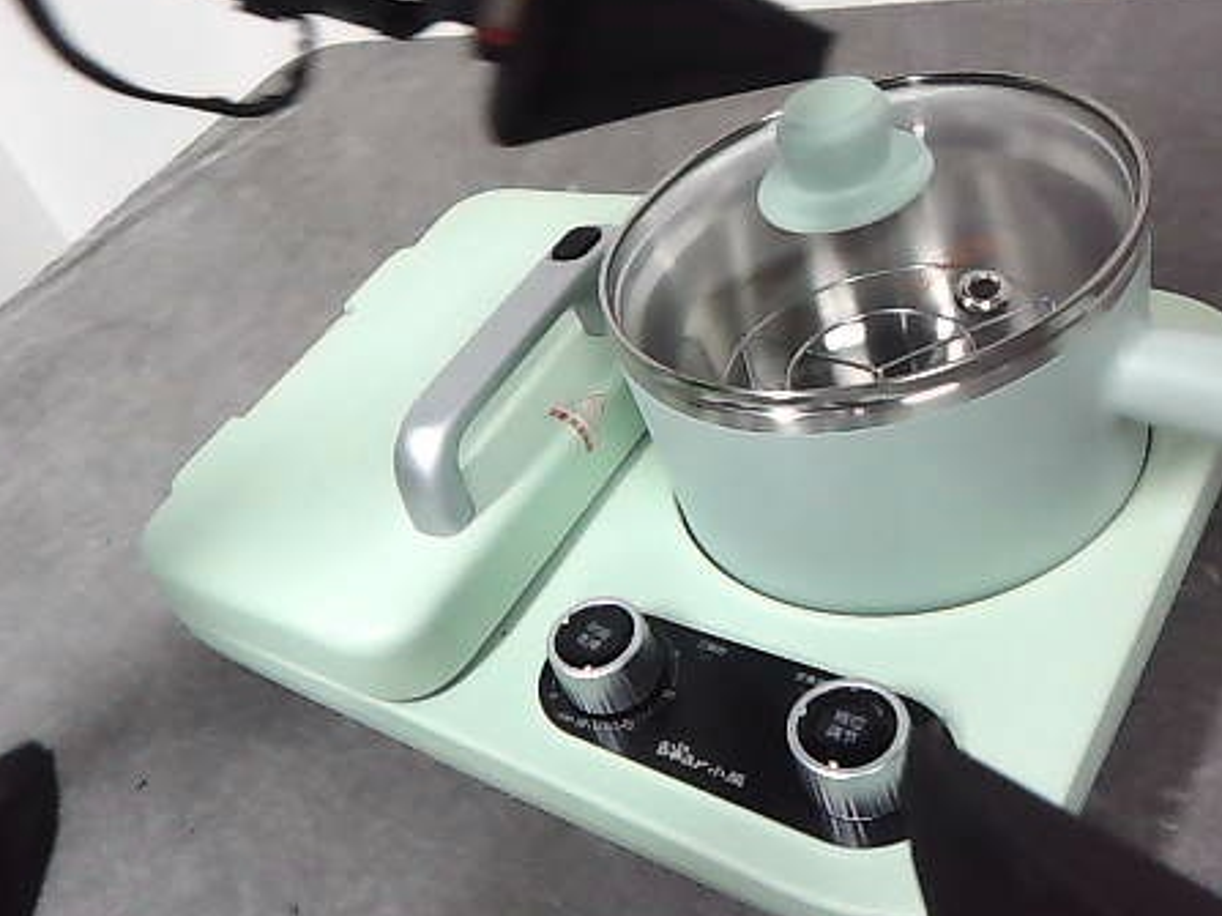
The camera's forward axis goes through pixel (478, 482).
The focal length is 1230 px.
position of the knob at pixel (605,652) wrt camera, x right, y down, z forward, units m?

[0.039, 0.053, 0.382]

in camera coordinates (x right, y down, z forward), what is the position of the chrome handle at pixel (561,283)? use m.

[0.030, -0.072, 0.445]

